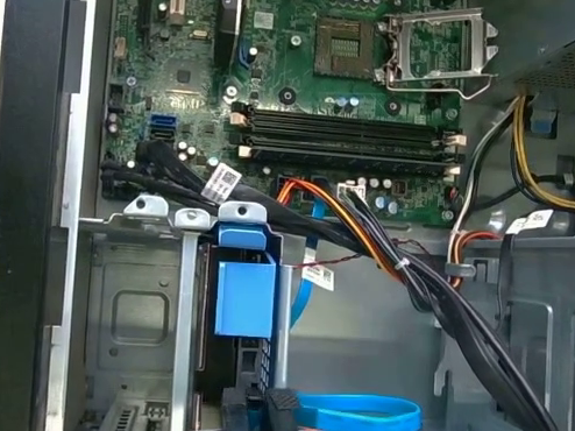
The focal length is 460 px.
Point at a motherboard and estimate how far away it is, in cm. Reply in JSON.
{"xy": [254, 50], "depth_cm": 30.4}
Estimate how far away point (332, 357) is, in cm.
33.0
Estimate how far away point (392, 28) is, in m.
0.320
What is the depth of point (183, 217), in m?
0.163
